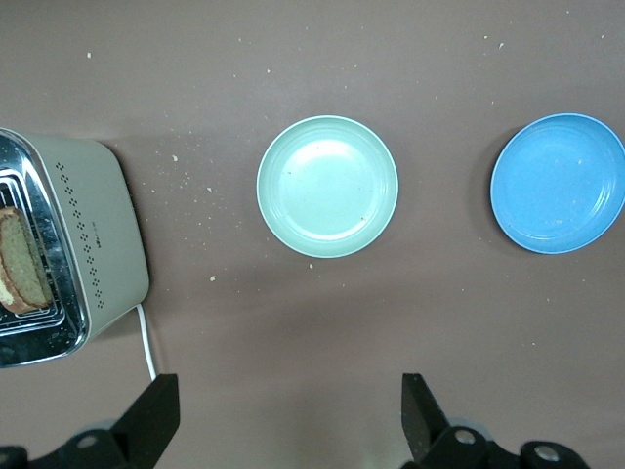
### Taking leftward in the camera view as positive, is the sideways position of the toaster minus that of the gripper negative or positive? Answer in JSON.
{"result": "positive"}

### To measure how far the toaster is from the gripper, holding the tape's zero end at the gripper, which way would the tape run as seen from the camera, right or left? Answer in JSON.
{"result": "left"}

